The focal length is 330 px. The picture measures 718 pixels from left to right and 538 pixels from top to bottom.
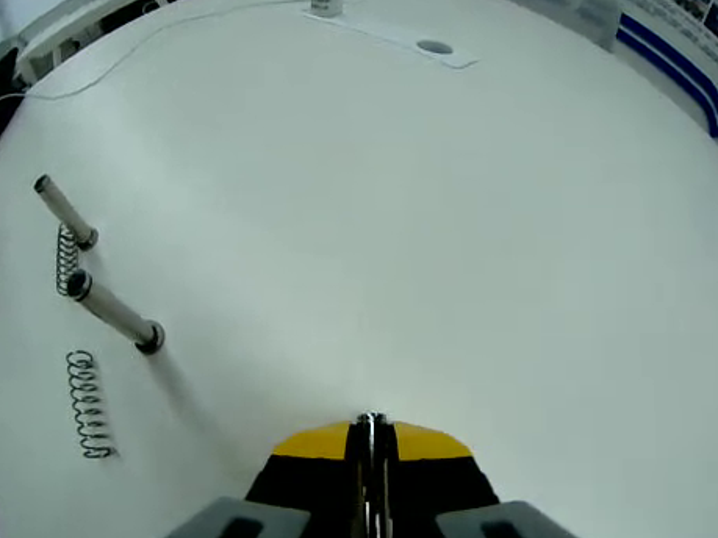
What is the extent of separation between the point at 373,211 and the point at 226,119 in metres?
0.141

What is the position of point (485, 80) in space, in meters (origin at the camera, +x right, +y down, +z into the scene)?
(0.123, -0.187, 0.271)

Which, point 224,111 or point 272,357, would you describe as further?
point 224,111

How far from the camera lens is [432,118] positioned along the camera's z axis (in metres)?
0.225

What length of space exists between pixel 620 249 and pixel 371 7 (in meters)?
0.462

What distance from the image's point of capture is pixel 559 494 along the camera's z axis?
10.4cm

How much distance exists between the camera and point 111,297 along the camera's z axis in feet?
0.327

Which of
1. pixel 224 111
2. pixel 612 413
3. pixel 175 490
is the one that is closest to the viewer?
pixel 175 490

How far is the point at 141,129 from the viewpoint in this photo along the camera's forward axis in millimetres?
216

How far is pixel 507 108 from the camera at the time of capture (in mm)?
245

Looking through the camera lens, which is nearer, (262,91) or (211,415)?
(211,415)

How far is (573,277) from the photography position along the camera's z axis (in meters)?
0.162

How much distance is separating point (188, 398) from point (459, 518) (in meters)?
0.119

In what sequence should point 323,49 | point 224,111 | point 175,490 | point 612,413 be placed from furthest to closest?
1. point 323,49
2. point 224,111
3. point 612,413
4. point 175,490

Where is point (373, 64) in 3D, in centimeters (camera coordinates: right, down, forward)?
(1.1, -19.1, 26.7)

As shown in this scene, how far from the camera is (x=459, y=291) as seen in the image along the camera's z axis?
0.506 ft

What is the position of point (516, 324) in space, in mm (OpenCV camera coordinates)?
(77, 27, 146)

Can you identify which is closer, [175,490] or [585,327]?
[175,490]

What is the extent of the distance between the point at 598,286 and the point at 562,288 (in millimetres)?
30

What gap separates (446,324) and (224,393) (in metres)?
0.103

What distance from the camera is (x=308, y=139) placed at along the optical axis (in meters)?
0.204

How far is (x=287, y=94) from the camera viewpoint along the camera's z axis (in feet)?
0.769
